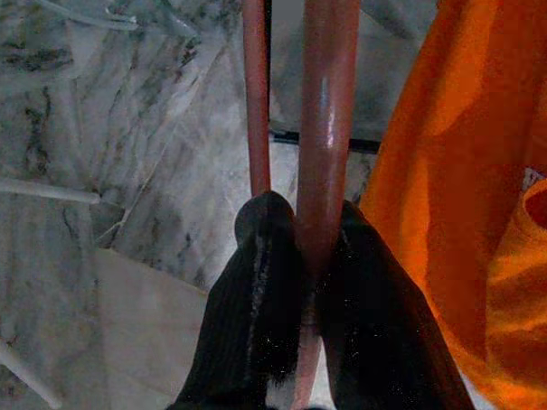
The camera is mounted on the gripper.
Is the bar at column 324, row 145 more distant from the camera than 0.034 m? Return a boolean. True
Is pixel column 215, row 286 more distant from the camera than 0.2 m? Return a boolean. False
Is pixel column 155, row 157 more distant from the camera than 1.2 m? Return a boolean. False
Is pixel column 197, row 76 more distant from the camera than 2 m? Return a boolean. False
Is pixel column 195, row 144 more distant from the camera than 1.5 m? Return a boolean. False
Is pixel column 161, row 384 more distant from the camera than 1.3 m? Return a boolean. False
